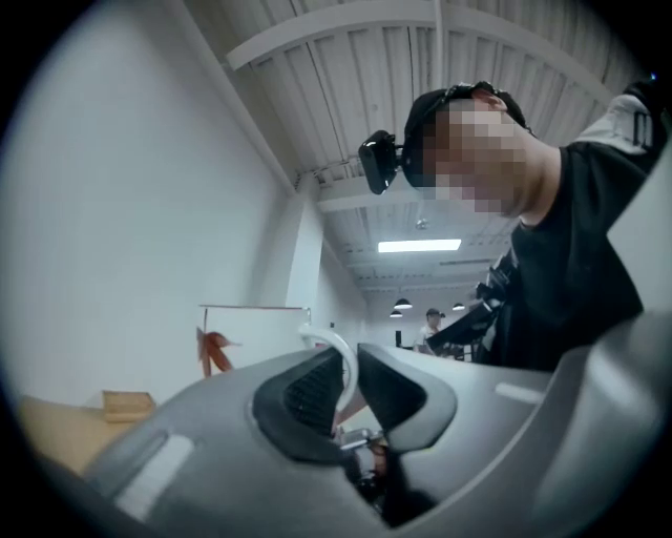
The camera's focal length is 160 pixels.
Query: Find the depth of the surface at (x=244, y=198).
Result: 986 millimeters
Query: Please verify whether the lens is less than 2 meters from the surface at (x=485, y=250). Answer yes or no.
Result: no
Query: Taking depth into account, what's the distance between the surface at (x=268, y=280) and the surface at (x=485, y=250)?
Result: 4014 millimeters
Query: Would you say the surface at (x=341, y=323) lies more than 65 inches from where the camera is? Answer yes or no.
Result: yes
